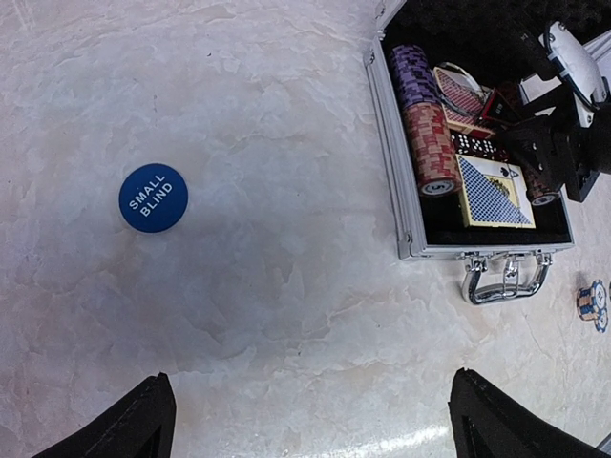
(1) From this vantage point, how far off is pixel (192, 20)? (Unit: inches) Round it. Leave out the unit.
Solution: 11
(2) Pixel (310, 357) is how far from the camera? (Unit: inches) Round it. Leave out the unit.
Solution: 8
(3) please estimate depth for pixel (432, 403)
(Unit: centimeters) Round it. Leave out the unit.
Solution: 22
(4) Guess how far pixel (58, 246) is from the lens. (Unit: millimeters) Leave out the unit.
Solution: 184
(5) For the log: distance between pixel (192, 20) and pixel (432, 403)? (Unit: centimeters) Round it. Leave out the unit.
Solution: 39
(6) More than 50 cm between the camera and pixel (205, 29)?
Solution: no
